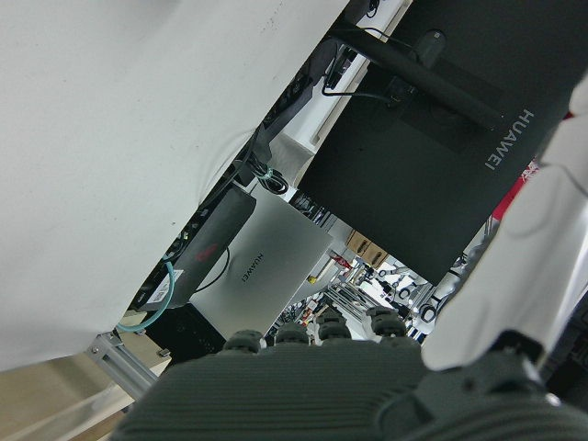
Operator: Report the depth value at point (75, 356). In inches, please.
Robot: It's 25.0 inches away.
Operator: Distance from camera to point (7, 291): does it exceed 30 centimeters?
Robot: yep
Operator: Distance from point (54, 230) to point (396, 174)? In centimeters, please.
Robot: It comes to 54.6 centimeters.
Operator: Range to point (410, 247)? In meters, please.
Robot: Close to 0.746 meters.
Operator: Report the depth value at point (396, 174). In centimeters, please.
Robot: Around 74.7 centimeters.
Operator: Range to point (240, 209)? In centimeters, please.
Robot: Somewhere near 78.7 centimeters.
